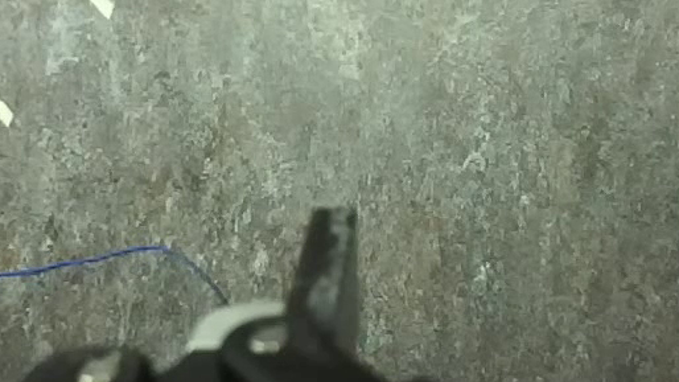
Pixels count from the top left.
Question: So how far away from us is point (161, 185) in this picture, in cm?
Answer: roughly 165.0 centimetres

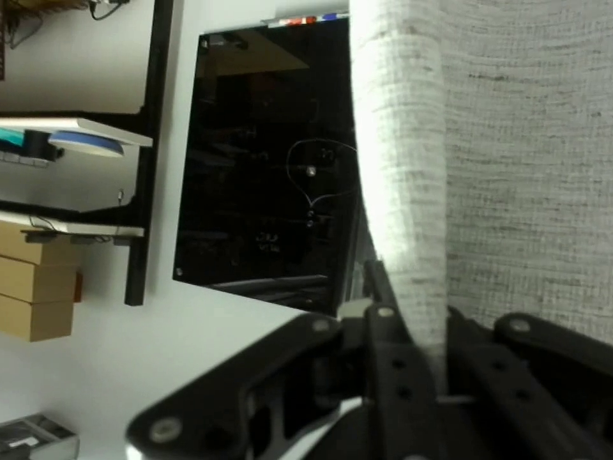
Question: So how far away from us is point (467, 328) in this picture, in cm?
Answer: roughly 12.0 centimetres

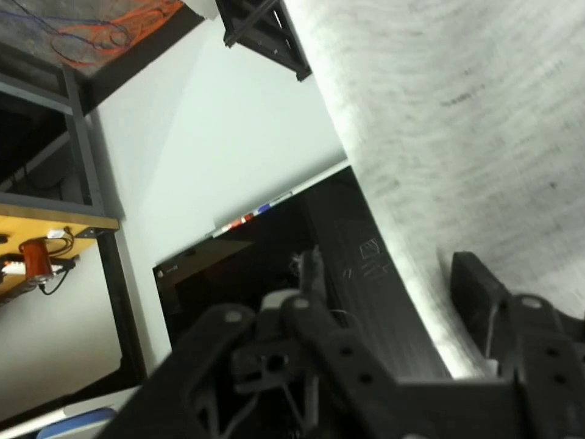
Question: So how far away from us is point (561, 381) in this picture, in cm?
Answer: roughly 8.6 centimetres

